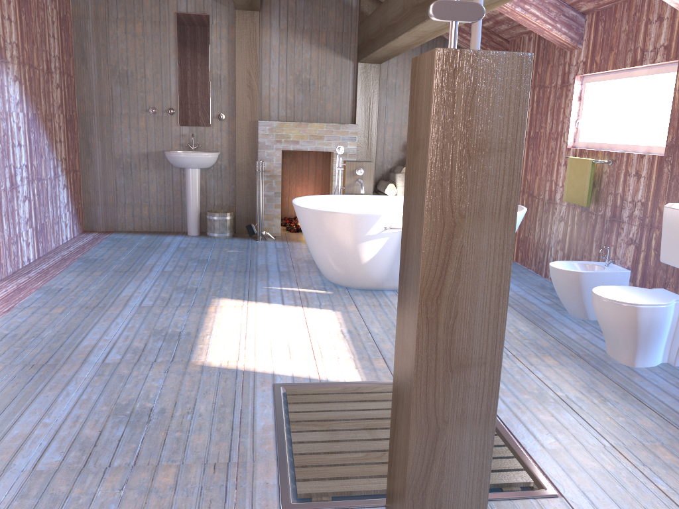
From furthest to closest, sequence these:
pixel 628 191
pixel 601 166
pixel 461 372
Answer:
pixel 601 166 > pixel 628 191 > pixel 461 372

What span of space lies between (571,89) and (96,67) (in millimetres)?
4850

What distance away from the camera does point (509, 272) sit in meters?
1.62

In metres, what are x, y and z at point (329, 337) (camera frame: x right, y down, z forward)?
(-0.06, 0.51, 3.62)

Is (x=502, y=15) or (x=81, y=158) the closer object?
(x=502, y=15)

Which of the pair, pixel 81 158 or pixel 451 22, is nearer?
pixel 451 22

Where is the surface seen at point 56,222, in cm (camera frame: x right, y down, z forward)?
(-281, -32, 585)

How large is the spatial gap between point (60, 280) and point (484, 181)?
4084mm

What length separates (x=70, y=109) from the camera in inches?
245

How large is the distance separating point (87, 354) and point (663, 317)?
10.4 feet

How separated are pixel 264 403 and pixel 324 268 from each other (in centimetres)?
207

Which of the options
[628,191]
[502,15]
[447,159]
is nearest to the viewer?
[447,159]

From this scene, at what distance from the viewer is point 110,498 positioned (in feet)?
6.63

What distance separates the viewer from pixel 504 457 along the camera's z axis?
2355 millimetres

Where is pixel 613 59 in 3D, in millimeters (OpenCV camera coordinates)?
(2003, -1430, 4307)

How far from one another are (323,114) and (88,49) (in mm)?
2627

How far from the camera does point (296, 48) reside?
21.7ft

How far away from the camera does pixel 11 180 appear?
15.8 ft

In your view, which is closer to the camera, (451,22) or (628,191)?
(451,22)

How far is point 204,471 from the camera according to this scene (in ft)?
7.20

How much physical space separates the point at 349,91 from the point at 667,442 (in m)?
5.20

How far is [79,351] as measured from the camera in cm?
327

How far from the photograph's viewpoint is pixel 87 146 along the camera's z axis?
21.5 ft
